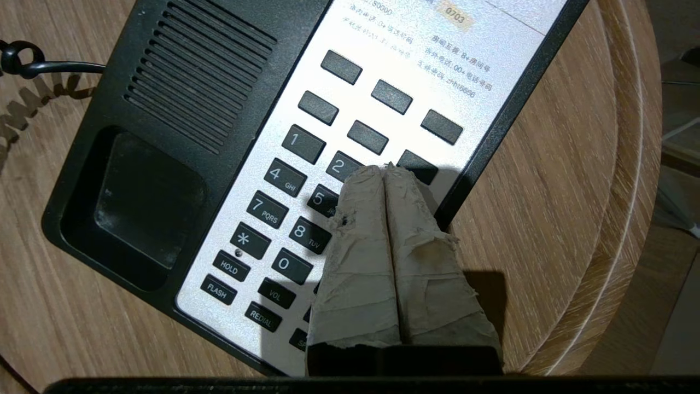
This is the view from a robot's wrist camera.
Looking through the camera, the dark grey keys near 286,178 are about fourteen centimetres away.
The range from the camera to the surface at 494,239 is eighteen centimetres.
The surface at 16,59 lies at roughly fifteen centimetres from the camera.
Relative to the camera, the surface at 316,67 sits at a depth of thirteen centimetres.
From the lens, the surface at 92,357 is about eighteen centimetres away.
The scene depth at the surface at 58,285 is eighteen centimetres.
As the crow flies, the surface at 16,59 to the dark grey keys near 286,178 is fourteen centimetres.
